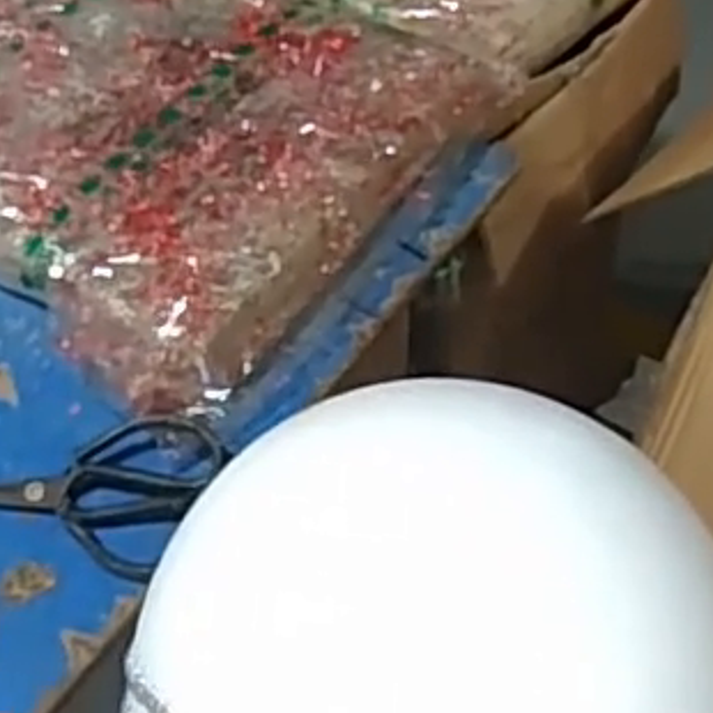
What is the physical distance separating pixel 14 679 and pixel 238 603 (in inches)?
16.30

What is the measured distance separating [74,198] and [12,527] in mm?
238

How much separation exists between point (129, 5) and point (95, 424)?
394 mm

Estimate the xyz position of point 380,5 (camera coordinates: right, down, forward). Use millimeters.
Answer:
(21, -312, 1117)

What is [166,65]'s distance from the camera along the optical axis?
0.99 meters

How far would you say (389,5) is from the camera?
3.672 ft

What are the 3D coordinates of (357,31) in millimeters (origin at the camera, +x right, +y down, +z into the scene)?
(1, -262, 1014)

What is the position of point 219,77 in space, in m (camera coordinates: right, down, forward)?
(-0.106, -0.218, 0.981)

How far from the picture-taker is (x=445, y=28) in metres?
1.08

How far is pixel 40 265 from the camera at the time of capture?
2.856ft

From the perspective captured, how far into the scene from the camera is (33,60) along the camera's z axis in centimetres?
101.0

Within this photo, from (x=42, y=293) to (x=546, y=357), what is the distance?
2.287 ft

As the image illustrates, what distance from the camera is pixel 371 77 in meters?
0.97

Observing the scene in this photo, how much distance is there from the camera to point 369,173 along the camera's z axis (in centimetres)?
91.1

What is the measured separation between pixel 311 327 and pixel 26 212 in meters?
0.22

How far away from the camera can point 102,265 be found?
0.86 m

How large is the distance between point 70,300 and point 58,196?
0.285 ft

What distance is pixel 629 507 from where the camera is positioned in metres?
0.37
